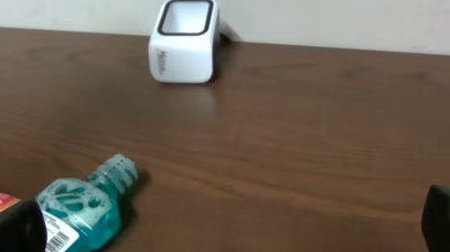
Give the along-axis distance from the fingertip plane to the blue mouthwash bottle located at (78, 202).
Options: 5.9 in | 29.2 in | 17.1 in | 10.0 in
5.9 in
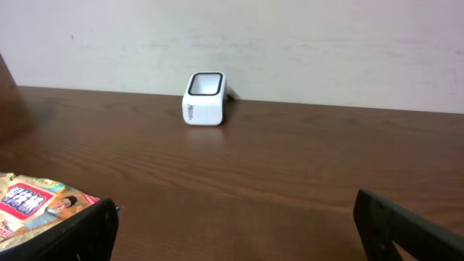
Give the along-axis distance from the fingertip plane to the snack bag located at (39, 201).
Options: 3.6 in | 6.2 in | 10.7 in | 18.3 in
6.2 in
